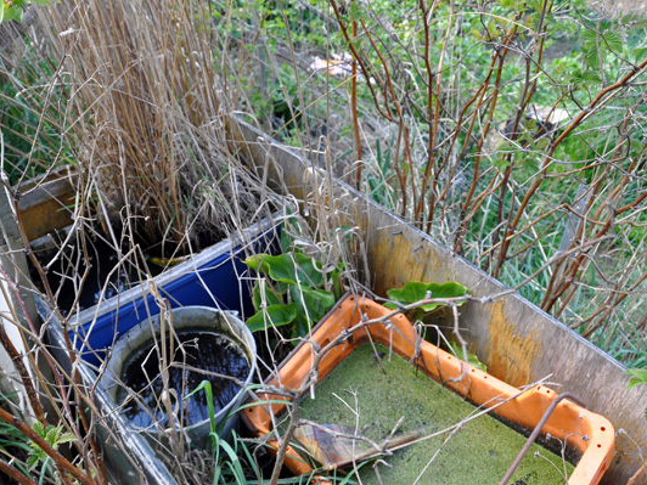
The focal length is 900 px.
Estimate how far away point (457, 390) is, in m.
1.785
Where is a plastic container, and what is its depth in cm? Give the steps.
Position in the image: (176, 289)
Edge pixels: (72, 340), (276, 243)
Size in pixels = √((276 - 72)² + (340 - 243)²) = 226 px
Actual size ≈ 48.4 cm
Distance = focal length × actual size / size in pixels = 900 × 48.4 / 226 = 192.7 cm
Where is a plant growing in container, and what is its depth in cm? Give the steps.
Position in the image: (292, 293)
Edge pixels: (247, 320), (342, 269)
Size in pixels = √((342 - 247)² + (320 - 269)²) = 108 px
Actual size ≈ 22.8 cm
Distance = focal length × actual size / size in pixels = 900 × 22.8 / 108 = 190.0 cm
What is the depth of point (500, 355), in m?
1.796
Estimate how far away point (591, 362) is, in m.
1.625
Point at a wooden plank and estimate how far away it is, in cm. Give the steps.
Position in the image: (46, 203)
Edge pixels: (27, 236), (67, 168)
Size in pixels = √((67 - 27)² + (236 - 168)²) = 79 px
Actual size ≈ 18.7 cm
Distance = focal length × actual size / size in pixels = 900 × 18.7 / 79 = 213.0 cm
